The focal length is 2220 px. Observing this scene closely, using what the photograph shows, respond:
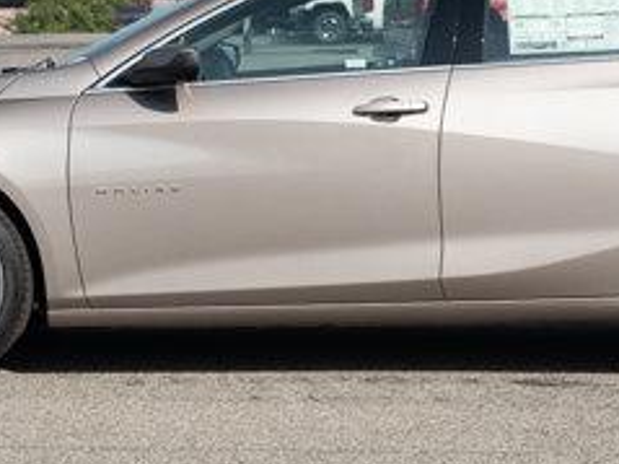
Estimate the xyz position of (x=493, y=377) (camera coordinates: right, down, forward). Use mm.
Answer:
(649, 512, 7867)

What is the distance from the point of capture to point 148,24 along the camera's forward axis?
304 inches

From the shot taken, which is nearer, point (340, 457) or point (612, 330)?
point (340, 457)

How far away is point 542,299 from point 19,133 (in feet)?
6.08

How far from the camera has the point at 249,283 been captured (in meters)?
7.52

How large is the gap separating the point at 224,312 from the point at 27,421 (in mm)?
797

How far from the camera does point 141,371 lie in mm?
8044

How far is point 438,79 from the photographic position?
7.50 meters

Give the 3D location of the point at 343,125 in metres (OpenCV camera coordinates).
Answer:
(0.11, -0.36, 7.45)

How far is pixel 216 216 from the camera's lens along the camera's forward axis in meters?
7.50

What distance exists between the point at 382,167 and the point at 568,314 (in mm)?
826

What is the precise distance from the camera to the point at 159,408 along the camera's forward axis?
740 cm

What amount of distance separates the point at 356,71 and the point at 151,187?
2.61ft

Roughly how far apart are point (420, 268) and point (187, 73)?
1019mm

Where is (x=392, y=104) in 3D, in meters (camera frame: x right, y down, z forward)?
(0.28, -0.42, 7.44)

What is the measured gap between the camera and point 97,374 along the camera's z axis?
315 inches

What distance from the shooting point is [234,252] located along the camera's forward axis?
7514 mm

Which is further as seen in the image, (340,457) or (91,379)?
(91,379)

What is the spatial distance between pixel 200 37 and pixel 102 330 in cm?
135

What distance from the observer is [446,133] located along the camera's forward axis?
7.43 m
